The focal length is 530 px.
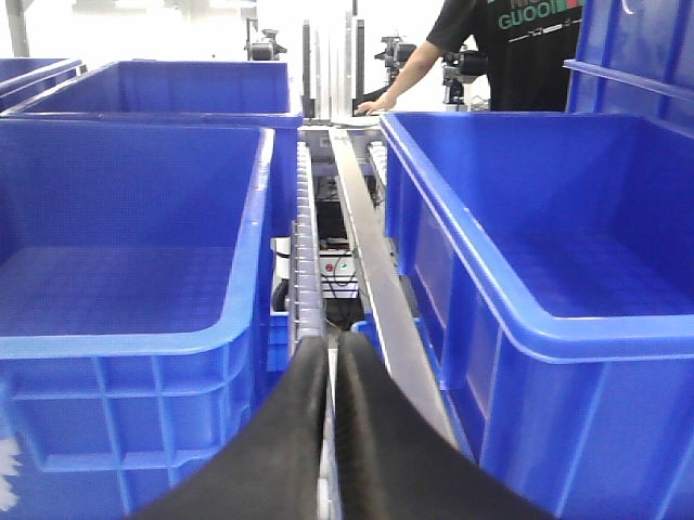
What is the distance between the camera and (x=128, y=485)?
28.5 centimetres

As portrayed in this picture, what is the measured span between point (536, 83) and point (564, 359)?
1.531 meters

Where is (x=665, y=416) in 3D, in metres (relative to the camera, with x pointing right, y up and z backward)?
(0.177, -0.096, -0.287)

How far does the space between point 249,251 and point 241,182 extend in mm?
334

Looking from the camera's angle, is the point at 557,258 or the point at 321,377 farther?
the point at 557,258

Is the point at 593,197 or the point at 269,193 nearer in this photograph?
the point at 269,193

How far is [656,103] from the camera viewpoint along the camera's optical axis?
2.876 ft

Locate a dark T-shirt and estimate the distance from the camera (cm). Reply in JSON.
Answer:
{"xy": [522, 49], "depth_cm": 164.5}

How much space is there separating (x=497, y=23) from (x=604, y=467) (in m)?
1.622

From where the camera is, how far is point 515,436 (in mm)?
303

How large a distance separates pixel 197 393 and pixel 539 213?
0.608m

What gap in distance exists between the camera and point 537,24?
159.9 centimetres

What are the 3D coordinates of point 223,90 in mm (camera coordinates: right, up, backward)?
(-221, 297, -1074)

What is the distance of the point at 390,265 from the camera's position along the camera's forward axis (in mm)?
615

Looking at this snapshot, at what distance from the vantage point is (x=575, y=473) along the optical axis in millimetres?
306

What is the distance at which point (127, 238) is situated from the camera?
67.4cm

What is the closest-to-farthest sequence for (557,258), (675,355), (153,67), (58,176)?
(675,355) < (58,176) < (557,258) < (153,67)

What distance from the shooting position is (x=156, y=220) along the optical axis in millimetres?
667
